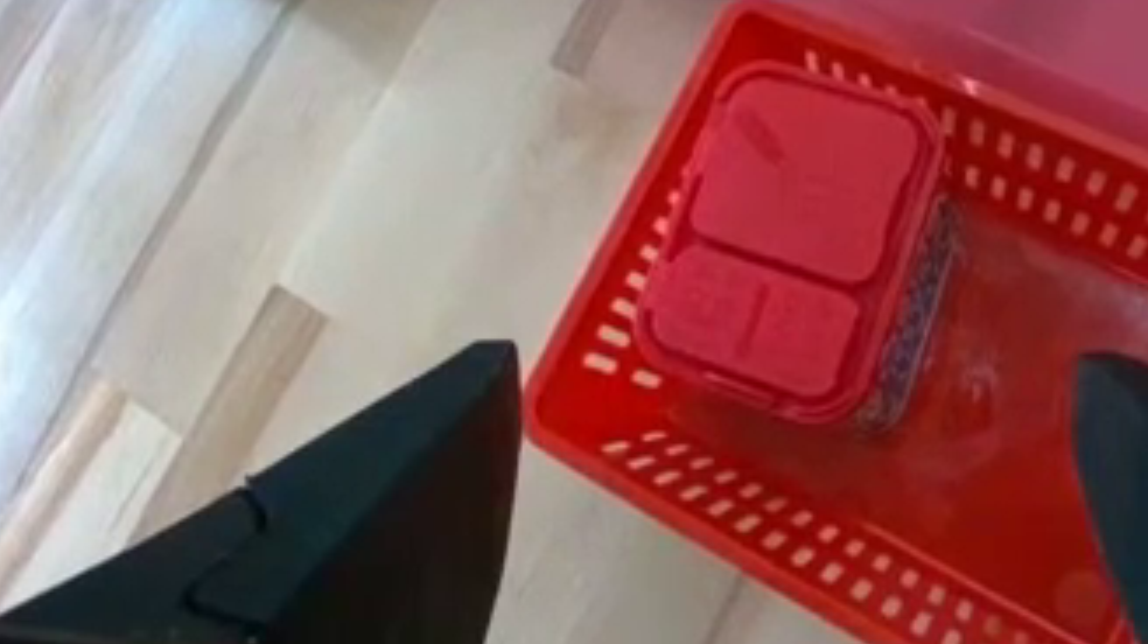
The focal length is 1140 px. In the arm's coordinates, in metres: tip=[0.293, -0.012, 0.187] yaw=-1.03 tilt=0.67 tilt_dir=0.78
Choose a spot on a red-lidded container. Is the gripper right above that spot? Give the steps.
Red-lidded container: pixel (799, 243)
Going straight down, the gripper lands at: (876, 491)
Gap right in the image: about -0.009 m
Gap up in the image: about 0.042 m
Image right, in the arm's axes = (cos(yaw), sin(yaw)) = (cos(-1.03), sin(-1.03)) = (0.515, -0.857)
Image up, in the arm's axes = (-sin(yaw), cos(yaw)) = (0.857, 0.515)
Move = gap right * image right + gap up * image up = -0.009 * (0.515, -0.857) + 0.042 * (0.857, 0.515) = (0.031, 0.029) m
Goal = tip + move = (0.293, -0.012) + (0.031, 0.029) = (0.324, 0.017) m
Length of the move = sqrt(0.031^2 + 0.029^2) = 0.042 m
Lined up (within 0.02 m)? 0.042 >= 0.02, so no
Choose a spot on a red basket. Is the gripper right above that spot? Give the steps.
Red basket: pixel (946, 568)
Going straight down, the gripper lands at: (876, 491)
Gap right in the image: about 0.016 m
Gap up in the image: about -0.019 m
Image right, in the arm's axes = (cos(yaw), sin(yaw)) = (cos(-1.03), sin(-1.03)) = (0.515, -0.857)
Image up, in the arm's axes = (-sin(yaw), cos(yaw)) = (0.857, 0.515)
Move = gap right * image right + gap up * image up = 0.016 * (0.515, -0.857) + (-0.019) * (0.857, 0.515) = (-0.008, -0.023) m
Goal = tip + move = (0.293, -0.012) + (-0.008, -0.023) = (0.285, -0.035) m
Length of the move = sqrt((-0.008)^2 + (-0.023)^2) = 0.024 m
Lined up (within 0.02 m)? 0.024 >= 0.02, so no
